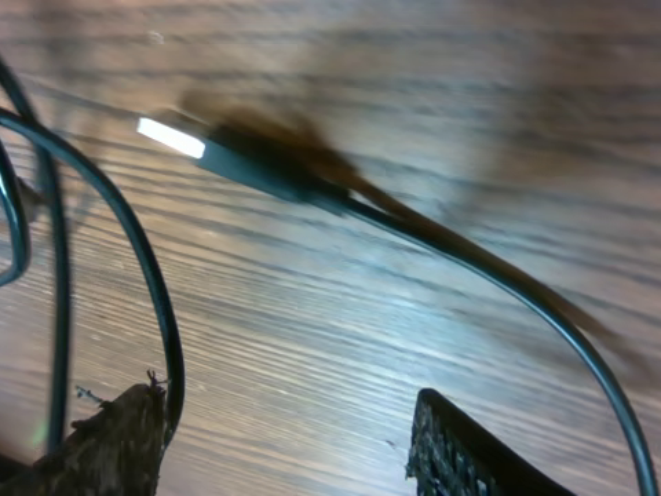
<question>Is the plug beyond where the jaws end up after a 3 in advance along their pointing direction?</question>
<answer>no</answer>
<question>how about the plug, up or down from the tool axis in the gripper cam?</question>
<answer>Up in the wrist-cam view.</answer>
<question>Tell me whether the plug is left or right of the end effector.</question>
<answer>Left for the plug.</answer>
